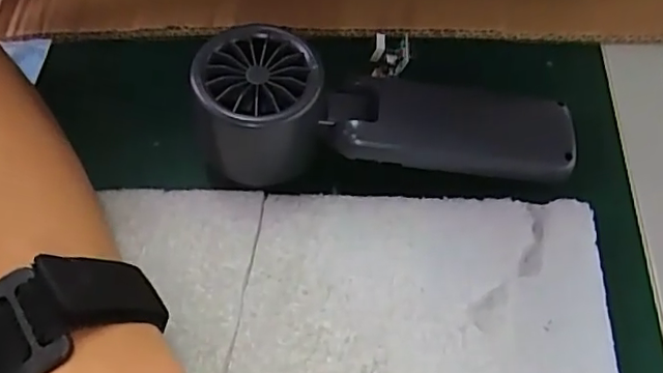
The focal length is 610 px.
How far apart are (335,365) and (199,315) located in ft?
0.19

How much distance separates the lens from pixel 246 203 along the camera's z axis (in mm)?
271

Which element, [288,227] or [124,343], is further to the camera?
[288,227]

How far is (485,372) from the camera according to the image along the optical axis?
227mm

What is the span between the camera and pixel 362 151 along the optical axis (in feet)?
0.86

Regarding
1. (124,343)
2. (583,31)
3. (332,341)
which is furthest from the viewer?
(583,31)

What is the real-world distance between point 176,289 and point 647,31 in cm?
26.2

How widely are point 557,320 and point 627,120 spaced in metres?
0.11

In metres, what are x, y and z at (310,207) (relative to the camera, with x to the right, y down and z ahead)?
(-0.009, 0.009, 0.268)

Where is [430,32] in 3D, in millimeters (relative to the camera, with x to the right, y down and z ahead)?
(52, -80, 317)

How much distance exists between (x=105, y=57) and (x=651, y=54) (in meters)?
0.29

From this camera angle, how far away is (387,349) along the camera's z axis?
234 millimetres

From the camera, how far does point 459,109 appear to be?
0.27m

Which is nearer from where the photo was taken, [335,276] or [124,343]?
[124,343]

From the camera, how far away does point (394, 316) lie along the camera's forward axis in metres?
0.24

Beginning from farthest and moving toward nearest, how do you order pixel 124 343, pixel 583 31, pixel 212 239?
pixel 583 31 > pixel 212 239 > pixel 124 343

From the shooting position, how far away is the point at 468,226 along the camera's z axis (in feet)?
0.84

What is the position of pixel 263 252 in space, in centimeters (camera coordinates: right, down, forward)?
(-2.9, 2.8, 25.7)

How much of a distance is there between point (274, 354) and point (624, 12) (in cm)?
24.5

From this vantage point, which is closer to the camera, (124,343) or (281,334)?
(124,343)

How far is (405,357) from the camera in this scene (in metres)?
0.23

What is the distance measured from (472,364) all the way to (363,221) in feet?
0.24

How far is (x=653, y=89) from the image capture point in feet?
0.97
